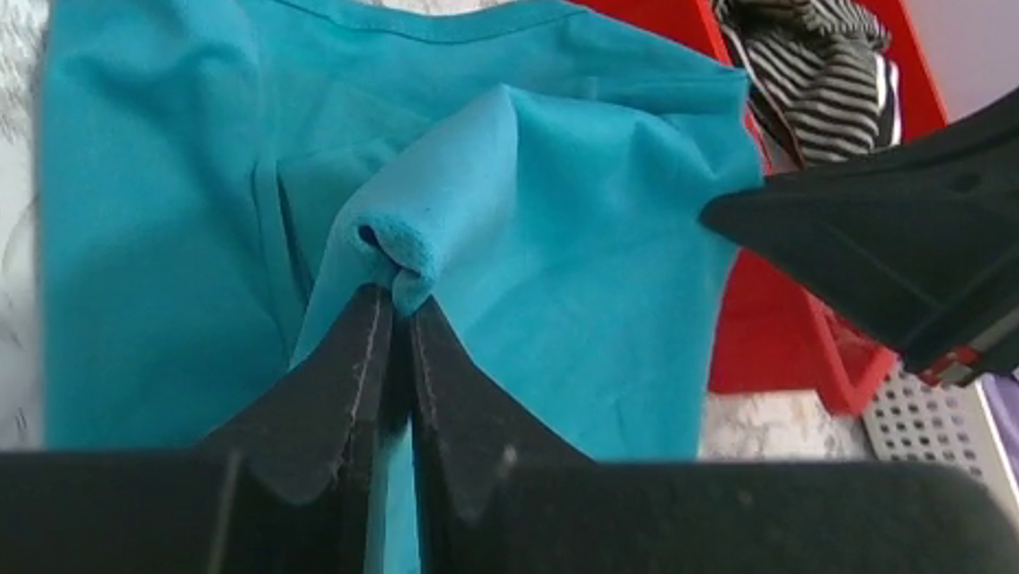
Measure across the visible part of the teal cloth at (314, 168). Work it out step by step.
Actual span ≈ 23.0 cm
Edge pixels: (39, 163), (756, 177)
Span in pixels = √((756 - 39)² + (177 - 163)²) = 717 px
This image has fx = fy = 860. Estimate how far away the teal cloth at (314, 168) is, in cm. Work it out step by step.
Depth = focal length × actual span / span in pixels = 860 × 23.0 / 717 = 27.6 cm
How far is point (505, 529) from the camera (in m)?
0.03
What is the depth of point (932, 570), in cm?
3.0
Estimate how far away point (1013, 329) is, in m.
0.27
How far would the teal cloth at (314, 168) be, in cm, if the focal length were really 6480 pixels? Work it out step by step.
Depth = focal length × actual span / span in pixels = 6480 × 23.0 / 717 = 207.9 cm
